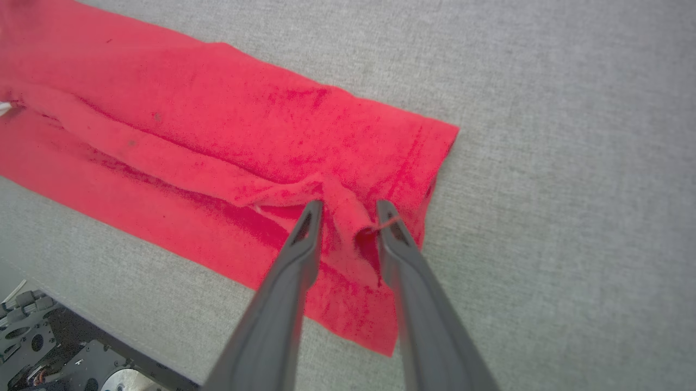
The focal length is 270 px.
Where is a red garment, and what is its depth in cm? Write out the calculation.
Position in the image: (180, 139)
Edge pixels: (169, 250), (241, 52)
Span in pixels = √((241 − 169)² + (250 − 52)²) = 211 px
Real span ≈ 12.6 cm
Depth = focal length × real span ÷ span in pixels = 270 × 12.6 ÷ 211 = 16.1 cm
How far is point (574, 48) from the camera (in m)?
0.148
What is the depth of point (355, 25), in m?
0.169
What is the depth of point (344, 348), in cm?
13.6
